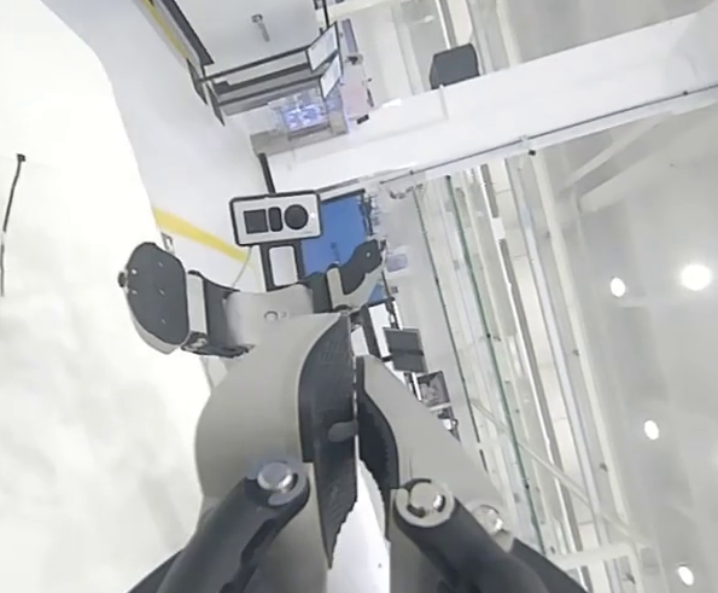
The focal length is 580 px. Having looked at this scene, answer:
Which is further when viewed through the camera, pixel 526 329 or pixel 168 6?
pixel 526 329

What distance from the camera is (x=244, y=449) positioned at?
10.2 cm

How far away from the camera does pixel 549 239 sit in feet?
16.63

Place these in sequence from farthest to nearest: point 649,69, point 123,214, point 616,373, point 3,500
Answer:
point 616,373 > point 649,69 > point 123,214 > point 3,500

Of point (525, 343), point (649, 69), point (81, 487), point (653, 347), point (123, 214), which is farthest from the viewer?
point (525, 343)

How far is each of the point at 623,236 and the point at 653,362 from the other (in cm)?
101.1

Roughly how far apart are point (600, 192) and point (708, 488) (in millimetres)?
2391

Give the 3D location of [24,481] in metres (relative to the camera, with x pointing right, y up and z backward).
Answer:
(-0.226, -0.124, -0.352)

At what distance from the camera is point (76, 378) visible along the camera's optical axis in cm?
45.7

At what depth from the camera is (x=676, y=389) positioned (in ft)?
13.36

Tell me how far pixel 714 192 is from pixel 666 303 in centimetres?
87.9

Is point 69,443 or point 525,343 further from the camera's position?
point 525,343

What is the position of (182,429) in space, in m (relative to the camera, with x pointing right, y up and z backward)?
(-0.209, -0.158, -0.630)

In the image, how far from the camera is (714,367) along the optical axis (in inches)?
144.74

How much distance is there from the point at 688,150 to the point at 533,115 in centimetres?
124.6

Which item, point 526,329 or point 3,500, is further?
point 526,329

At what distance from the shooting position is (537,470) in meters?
5.52

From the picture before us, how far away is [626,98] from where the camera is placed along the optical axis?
9.803 ft

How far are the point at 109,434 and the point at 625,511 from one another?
5444mm

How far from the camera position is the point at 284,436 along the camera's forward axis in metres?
0.10

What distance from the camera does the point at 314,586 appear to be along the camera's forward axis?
0.09 m

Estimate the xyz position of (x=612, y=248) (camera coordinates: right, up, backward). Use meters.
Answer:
(2.035, 0.374, -4.498)

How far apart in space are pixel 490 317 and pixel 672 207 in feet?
6.48
